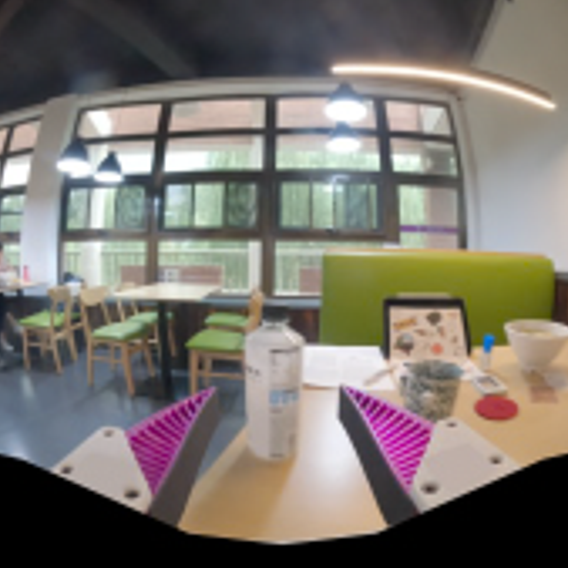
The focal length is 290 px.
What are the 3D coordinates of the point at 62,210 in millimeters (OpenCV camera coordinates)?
(-2637, -859, 2650)

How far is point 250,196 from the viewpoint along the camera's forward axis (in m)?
3.166

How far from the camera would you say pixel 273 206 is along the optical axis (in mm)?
3171

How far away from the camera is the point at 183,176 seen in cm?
310.3

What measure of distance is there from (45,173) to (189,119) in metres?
1.898

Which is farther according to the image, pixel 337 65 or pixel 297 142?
pixel 297 142

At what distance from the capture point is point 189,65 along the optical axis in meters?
2.463

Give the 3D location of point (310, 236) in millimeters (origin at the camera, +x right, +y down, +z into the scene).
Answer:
(292, -510, 3155)

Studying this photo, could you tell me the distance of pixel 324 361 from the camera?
2.255ft

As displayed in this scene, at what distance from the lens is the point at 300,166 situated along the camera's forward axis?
311.8 centimetres

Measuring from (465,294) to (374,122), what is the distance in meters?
2.672

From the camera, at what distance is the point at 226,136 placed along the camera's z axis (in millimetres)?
3098

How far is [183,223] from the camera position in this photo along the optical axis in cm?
316.5

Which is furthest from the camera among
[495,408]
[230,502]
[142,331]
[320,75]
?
[320,75]

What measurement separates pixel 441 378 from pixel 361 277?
966mm

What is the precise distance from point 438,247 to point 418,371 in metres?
3.093

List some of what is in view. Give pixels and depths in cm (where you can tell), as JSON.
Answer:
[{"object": "red coaster-like disc", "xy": [499, 411], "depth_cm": 34.2}, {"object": "framed card", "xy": [425, 331], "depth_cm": 69.8}, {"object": "white bottle", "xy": [273, 394], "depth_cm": 31.2}, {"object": "white mug", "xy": [539, 351]}, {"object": "light wooden table", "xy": [287, 478], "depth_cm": 26.8}, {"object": "clear cup", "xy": [431, 391]}]

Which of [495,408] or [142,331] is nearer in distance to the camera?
[495,408]
